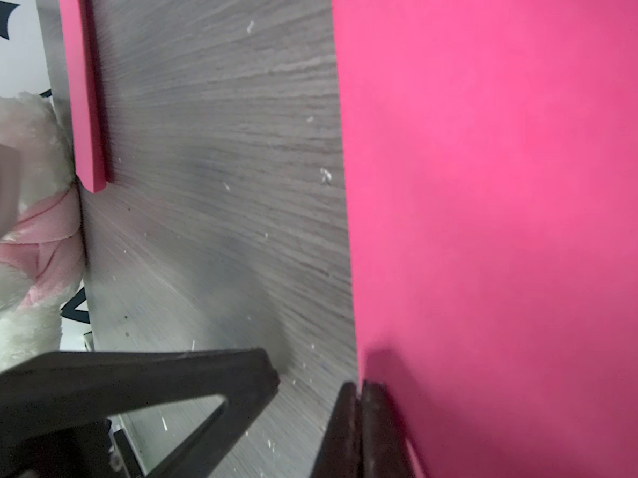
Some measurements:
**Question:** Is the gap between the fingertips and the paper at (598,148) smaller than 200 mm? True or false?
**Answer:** True

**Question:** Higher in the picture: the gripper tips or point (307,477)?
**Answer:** The gripper tips

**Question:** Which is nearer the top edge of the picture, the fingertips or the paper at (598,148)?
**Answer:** The paper at (598,148)

